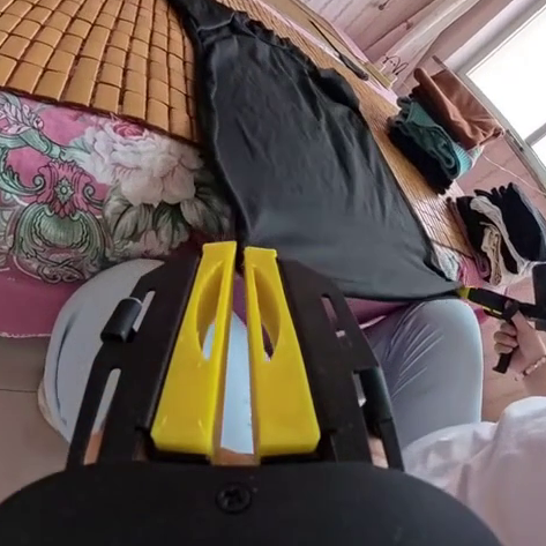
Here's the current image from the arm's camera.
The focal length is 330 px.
Tell me the distance from the viewpoint to point (34,413). In inches, please. Round it.
Answer:
around 19 inches
What's the depth of point (530,191) in this frame, in inches? Round it.
Answer:
around 65 inches
I need to know: is point (173,303) nearer the camera than point (59,232) is? Answer yes or no.
Answer:
yes
